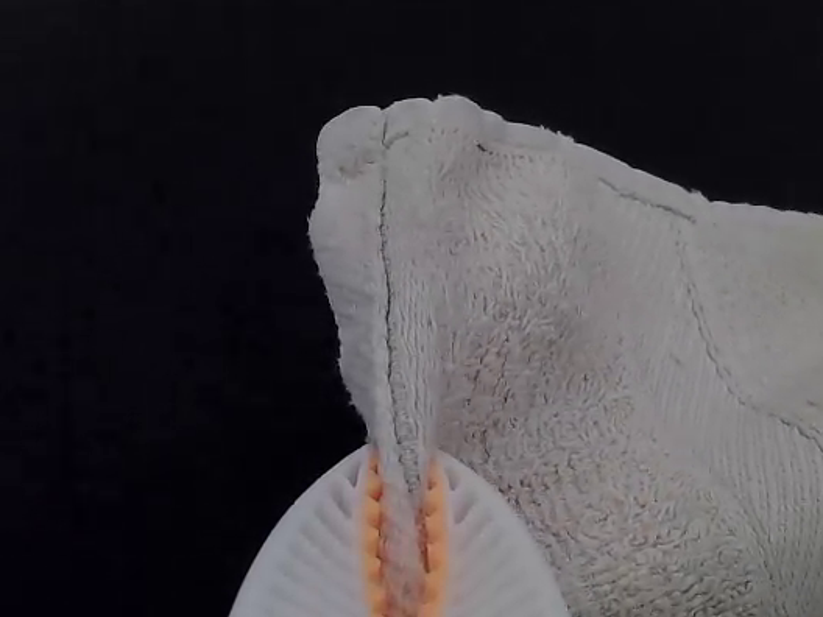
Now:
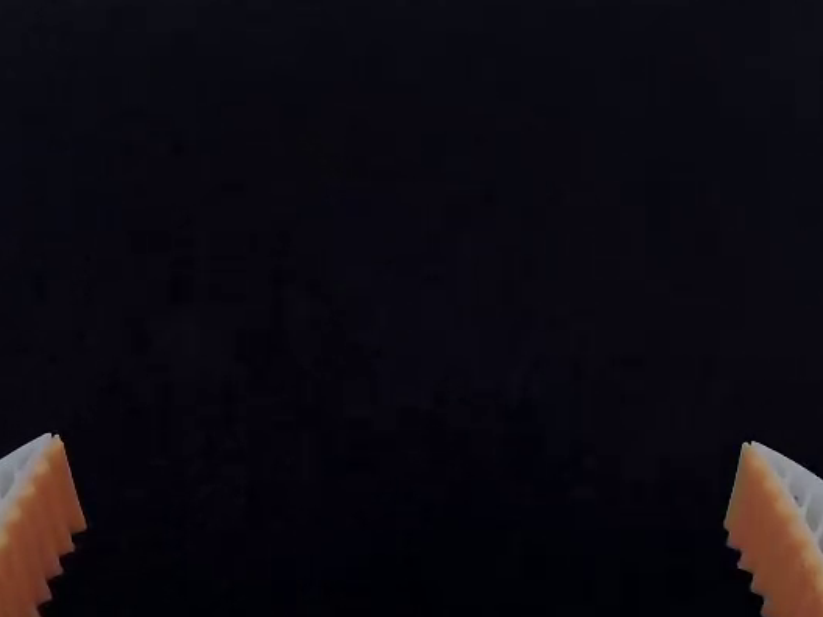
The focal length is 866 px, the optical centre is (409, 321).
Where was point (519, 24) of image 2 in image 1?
out of view
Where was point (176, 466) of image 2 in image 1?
out of view
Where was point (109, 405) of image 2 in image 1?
out of view
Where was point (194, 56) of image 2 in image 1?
out of view
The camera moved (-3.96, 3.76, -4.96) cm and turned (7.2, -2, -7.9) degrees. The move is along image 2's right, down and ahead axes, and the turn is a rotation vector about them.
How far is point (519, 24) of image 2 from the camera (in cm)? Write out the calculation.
Same point in image 1: out of view, so can't triangulate
Depth by eye ≈ 33.0 cm
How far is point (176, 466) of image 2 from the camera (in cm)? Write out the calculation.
Same point in image 1: out of view, so can't triangulate
Depth by eye ≈ 20.3 cm
